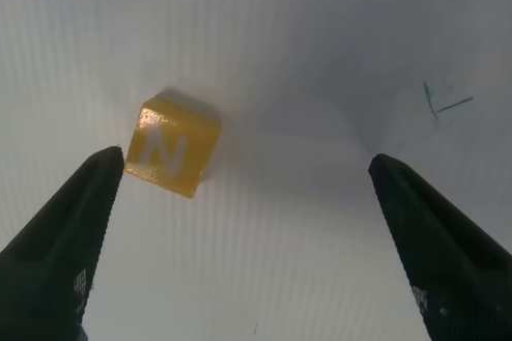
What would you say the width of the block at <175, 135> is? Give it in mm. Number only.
29

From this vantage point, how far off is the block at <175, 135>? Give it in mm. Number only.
122

